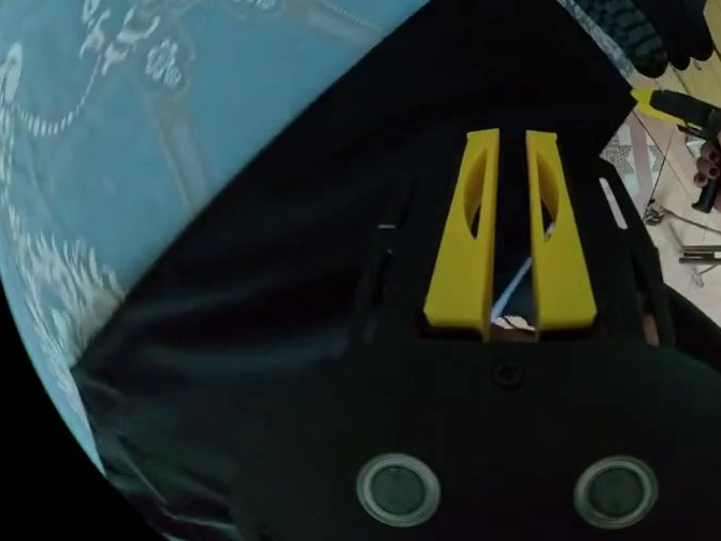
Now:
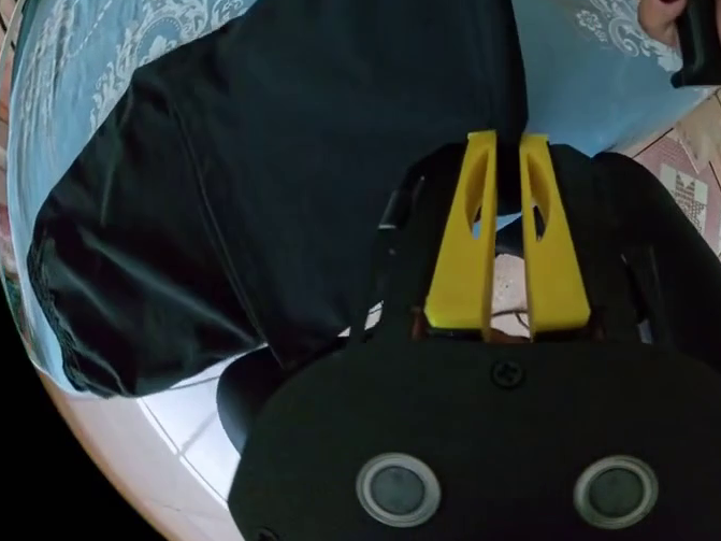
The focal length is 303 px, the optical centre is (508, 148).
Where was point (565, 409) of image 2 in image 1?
on the gripper
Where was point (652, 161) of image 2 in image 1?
hidden
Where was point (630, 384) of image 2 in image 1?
on the gripper
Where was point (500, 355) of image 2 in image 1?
on the gripper
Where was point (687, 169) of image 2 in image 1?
hidden
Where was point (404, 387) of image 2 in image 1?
on the gripper
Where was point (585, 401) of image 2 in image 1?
on the gripper
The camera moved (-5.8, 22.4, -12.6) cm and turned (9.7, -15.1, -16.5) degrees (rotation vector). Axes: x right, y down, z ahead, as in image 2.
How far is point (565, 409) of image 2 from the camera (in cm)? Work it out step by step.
Same point in image 1: it moves with the camera, so can't triangulate
Depth by eye ≈ 4.2 cm
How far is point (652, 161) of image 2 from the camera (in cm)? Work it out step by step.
Same point in image 1: hidden, so can't triangulate
Depth by eye ≈ 144.0 cm
